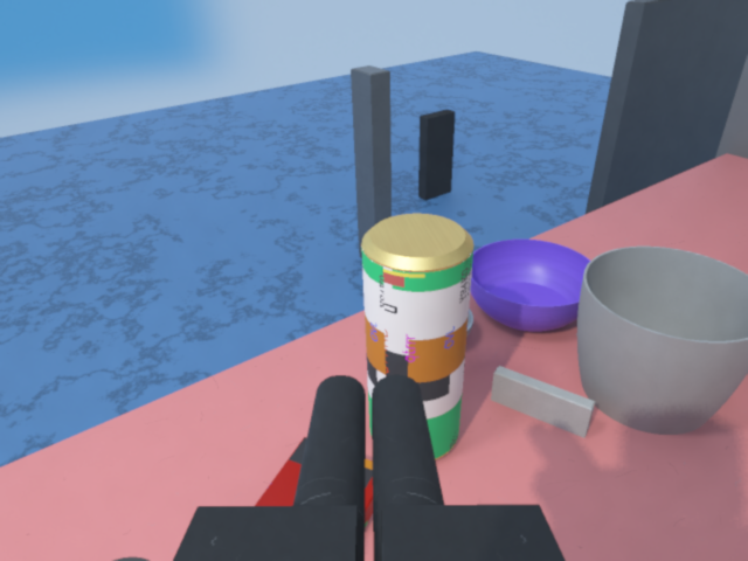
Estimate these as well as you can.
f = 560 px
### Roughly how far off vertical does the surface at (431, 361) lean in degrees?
About 0°

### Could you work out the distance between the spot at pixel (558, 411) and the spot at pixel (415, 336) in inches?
About 5 inches

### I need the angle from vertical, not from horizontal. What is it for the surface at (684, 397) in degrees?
About 8°

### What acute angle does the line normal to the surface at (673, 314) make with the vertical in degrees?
About 80°

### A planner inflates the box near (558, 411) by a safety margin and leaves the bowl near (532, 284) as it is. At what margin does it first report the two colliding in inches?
About 2 inches

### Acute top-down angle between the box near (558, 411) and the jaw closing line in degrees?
About 34°

